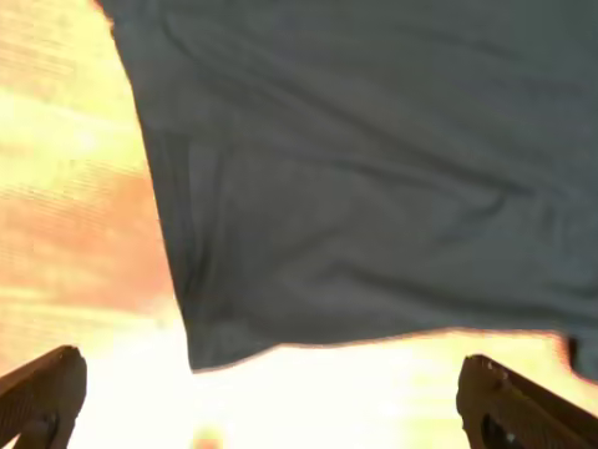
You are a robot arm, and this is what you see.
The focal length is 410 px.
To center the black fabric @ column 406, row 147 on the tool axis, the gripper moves 123 mm right and 28 mm down.
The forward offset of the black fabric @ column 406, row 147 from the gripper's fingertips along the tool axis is 299 mm.
